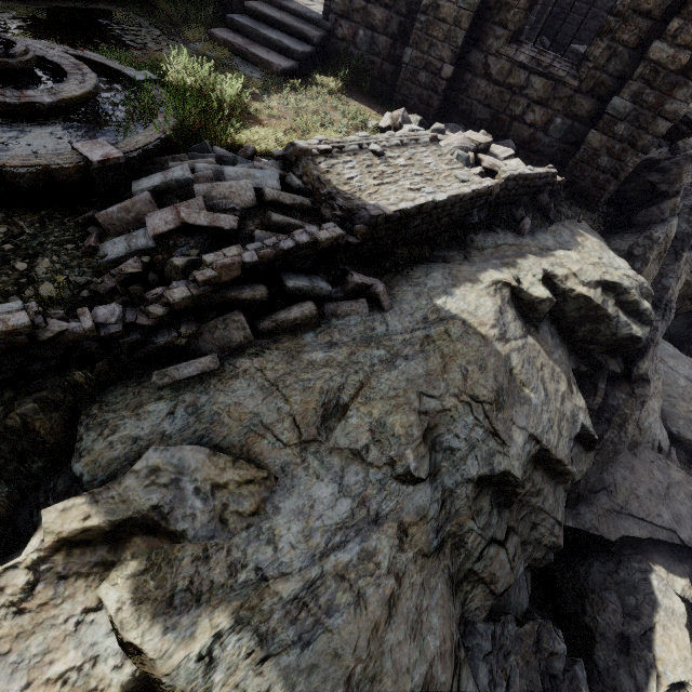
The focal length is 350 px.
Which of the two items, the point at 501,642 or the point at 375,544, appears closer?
the point at 375,544

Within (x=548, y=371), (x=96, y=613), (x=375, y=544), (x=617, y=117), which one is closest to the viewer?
(x=96, y=613)

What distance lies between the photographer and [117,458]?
292 cm

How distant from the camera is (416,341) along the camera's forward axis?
15.2 ft

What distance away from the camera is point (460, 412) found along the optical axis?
4.22m

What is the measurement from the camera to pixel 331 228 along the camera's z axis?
444cm

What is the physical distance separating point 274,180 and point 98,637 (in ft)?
16.7

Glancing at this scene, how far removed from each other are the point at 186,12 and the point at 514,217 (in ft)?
34.6

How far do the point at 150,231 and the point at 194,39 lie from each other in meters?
8.32

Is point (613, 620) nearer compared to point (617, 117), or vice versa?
point (613, 620)

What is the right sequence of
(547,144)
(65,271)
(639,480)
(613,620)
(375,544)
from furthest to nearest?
(639,480), (547,144), (613,620), (65,271), (375,544)

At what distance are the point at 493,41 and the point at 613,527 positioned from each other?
39.6 feet

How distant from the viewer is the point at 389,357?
4297 millimetres

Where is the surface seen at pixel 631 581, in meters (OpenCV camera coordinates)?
(6.52, 5.36, 7.89)

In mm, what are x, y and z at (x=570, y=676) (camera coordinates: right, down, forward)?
(3072, 4524, 4738)

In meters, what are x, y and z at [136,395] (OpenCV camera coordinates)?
(-2.01, 0.47, 3.33)

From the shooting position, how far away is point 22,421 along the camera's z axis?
2846 mm

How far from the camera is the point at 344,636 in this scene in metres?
2.63

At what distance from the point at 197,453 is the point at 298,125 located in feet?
23.8

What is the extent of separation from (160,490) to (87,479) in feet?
2.26

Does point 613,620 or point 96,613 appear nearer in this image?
point 96,613

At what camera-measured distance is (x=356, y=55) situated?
385 inches

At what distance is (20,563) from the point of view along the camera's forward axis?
7.88ft
